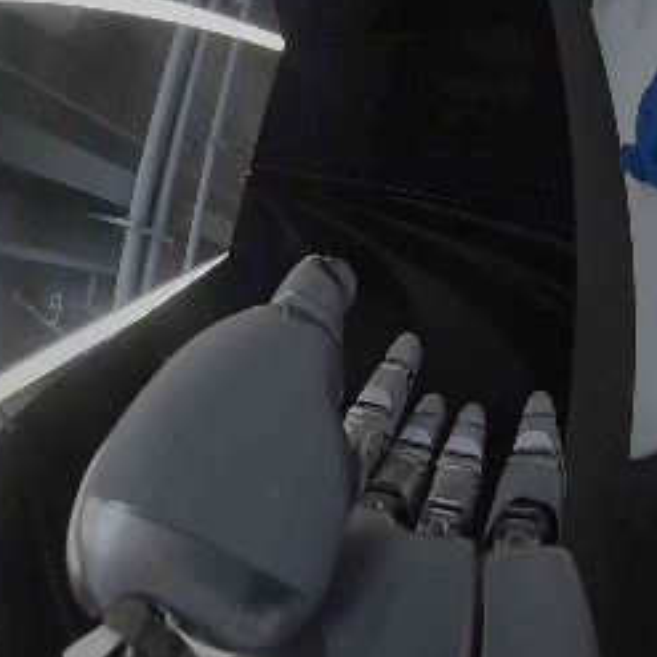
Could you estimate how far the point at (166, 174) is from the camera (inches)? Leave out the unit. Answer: 82.1
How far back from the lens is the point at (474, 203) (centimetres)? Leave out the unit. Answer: 117.4
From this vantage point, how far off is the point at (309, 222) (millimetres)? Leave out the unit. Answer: 1290
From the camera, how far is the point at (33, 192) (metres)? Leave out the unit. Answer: 1.668
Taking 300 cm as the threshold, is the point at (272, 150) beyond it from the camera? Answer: Nope.
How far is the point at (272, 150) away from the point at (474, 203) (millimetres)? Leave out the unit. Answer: 886
